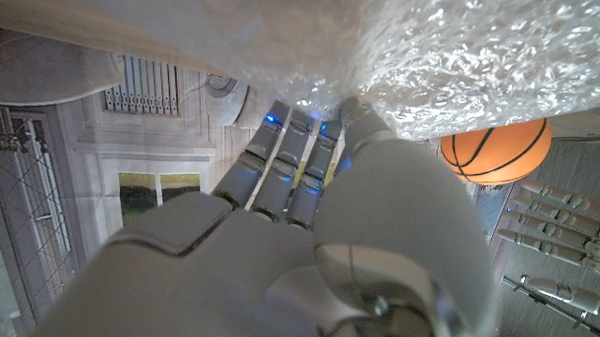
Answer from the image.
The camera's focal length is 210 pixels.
For my depth test, please say which of point <551, 310> and the orange ball at <495, 151> is the farther object.
=> point <551, 310>
Of the two, point <74, 65> and point <547, 316>, which one is farther back?
=> point <547, 316>
Along the viewing direction, how far away is point <64, 58>? Give it in centimetres.
=> about 38.1 centimeters
Given 110 centimeters, is point <220, 87> nearer the camera than that?
=> yes
Find the depth of point <166, 84>. Give it in centimetres.
=> about 43.5 centimeters
